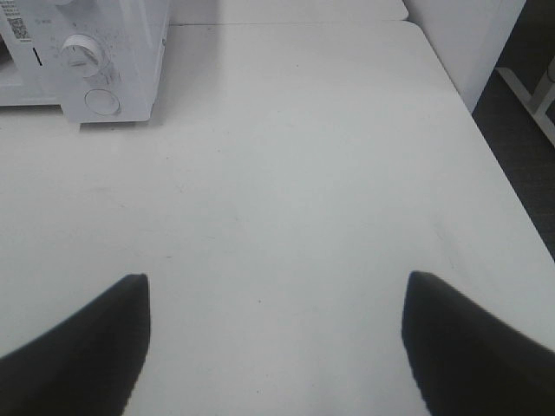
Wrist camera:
How far is the round button at (101, 101) laterally from where the fingertips are?
left 188 millimeters
What's the camera's distance to the round button at (101, 101)?
~486 millimeters
